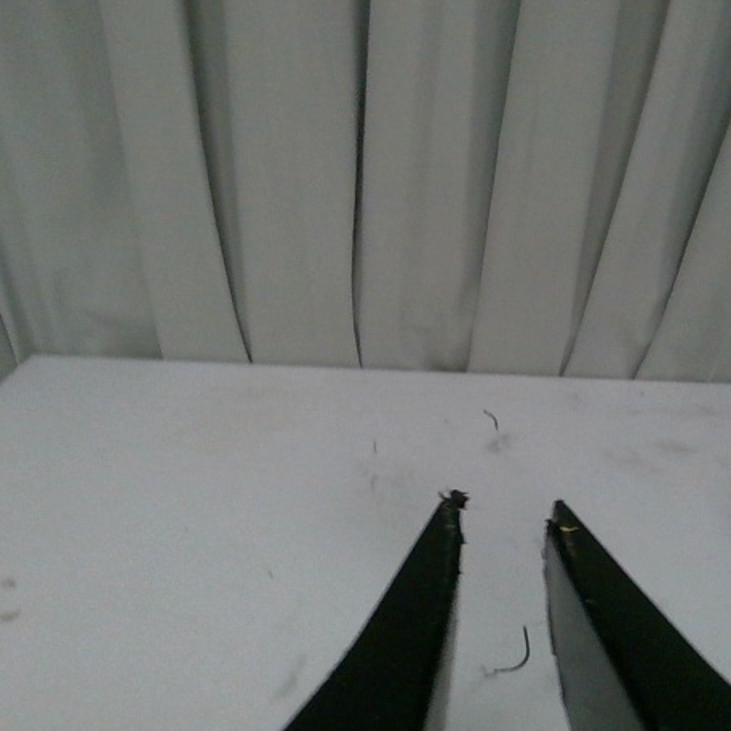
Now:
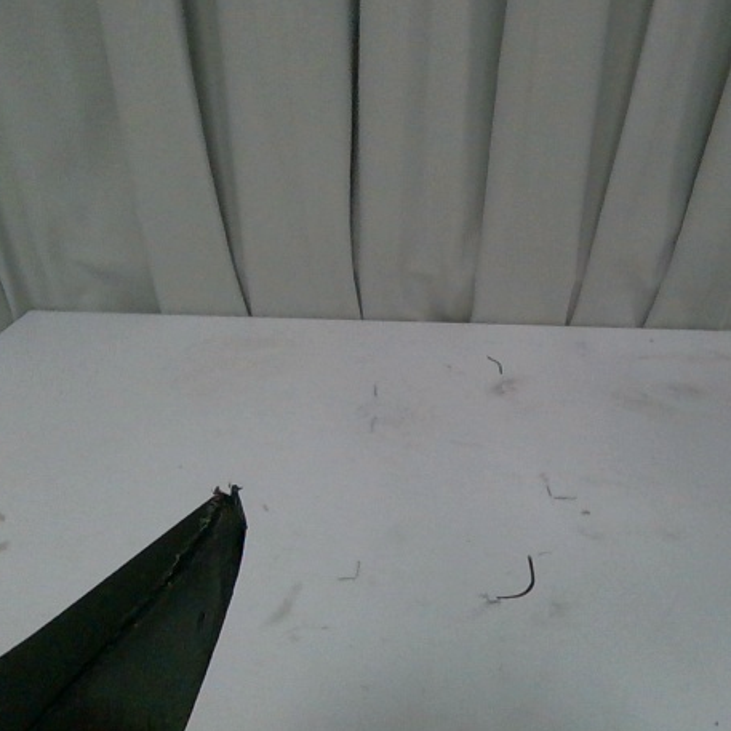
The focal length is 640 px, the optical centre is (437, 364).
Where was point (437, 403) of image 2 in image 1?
[435, 461]
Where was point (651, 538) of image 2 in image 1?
hidden
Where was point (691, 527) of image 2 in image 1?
[679, 595]
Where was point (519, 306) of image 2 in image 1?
[514, 358]
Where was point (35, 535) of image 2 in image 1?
[46, 602]
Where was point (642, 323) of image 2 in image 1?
[633, 375]
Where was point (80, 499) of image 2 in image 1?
[89, 563]
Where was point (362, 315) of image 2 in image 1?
[361, 364]
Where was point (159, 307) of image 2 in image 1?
[161, 353]
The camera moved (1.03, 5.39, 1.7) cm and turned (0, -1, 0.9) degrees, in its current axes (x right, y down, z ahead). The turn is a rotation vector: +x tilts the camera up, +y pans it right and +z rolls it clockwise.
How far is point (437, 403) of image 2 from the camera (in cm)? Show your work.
Same point in image 1: (435, 461)
Lens distortion: small
Corrected for the turn = (435, 461) rotated by (0, 1, -0.9) degrees = (448, 461)
Shift in y = 461 - 403 = 58 px
Pixels from centre = 461 - 364 = 97 px
Depth = (focal length × move down - pixels from centre × move ahead) / shift = (640 × 5.39 - 97 × 1.7) / 58 = (3449.6 - 164.9) / 58 = 3284.7 / 58 = 56.6 cm
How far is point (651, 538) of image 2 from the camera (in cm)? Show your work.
Same point in image 1: hidden, so can't triangulate
Depth by eye ≈ 44.4 cm
